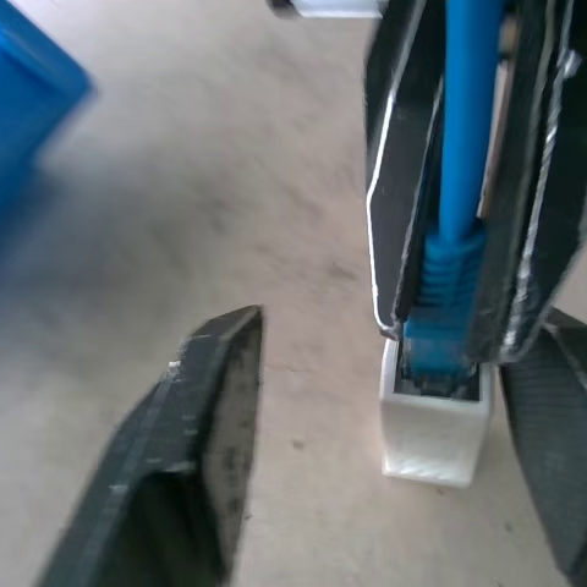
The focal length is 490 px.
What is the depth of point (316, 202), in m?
0.169
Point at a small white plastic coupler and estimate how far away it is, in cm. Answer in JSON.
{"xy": [433, 429], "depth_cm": 9.1}
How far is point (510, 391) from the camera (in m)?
0.091
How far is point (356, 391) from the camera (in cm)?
12.3
